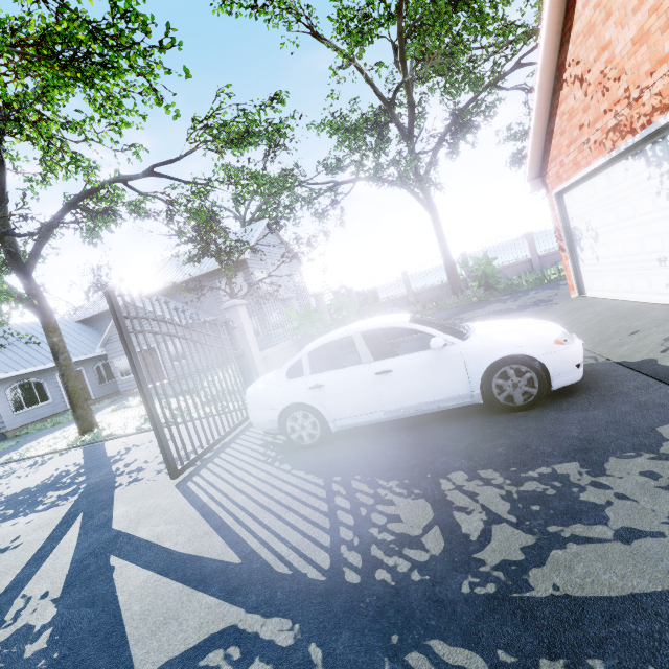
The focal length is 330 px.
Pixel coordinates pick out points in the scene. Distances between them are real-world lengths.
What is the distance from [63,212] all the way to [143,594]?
1193cm

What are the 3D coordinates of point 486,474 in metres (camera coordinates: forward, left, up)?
(2.98, -1.35, -1.24)

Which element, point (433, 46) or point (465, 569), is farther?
point (433, 46)

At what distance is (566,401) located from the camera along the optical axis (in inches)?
151

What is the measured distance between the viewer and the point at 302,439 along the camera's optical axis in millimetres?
4746

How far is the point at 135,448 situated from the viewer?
7.73 meters

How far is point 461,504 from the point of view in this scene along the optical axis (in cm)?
269

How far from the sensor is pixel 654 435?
111 inches

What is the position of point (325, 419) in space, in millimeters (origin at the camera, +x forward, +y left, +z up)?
(4613, 123, -1175)

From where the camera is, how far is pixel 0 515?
5.86 m

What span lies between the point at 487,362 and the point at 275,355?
19.6 feet

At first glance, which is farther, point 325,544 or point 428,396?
point 428,396

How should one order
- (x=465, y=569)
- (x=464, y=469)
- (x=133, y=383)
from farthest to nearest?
(x=133, y=383), (x=464, y=469), (x=465, y=569)

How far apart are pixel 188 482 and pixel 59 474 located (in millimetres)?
5041

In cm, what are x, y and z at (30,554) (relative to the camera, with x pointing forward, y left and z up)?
(409, 371, -269)

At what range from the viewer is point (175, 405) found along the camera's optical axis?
36.9 feet

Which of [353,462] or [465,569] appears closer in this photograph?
[465,569]

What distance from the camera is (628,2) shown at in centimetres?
435

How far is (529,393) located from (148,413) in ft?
16.6

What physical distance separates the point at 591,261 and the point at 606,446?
6065mm

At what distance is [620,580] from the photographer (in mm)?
1766

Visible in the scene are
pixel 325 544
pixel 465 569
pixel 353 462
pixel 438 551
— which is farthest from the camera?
pixel 353 462

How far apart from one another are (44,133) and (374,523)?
1215cm
